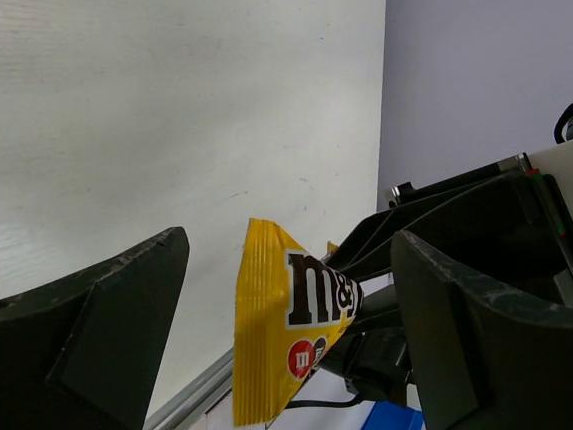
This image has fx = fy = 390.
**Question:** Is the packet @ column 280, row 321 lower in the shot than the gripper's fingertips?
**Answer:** Yes.

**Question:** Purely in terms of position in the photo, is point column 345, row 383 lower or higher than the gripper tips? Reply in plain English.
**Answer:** In the photo, point column 345, row 383 appears lower than the gripper tips.

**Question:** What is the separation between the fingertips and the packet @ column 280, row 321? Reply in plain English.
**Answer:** The gap between the jaw tips and the packet @ column 280, row 321 is about 3.9 cm.

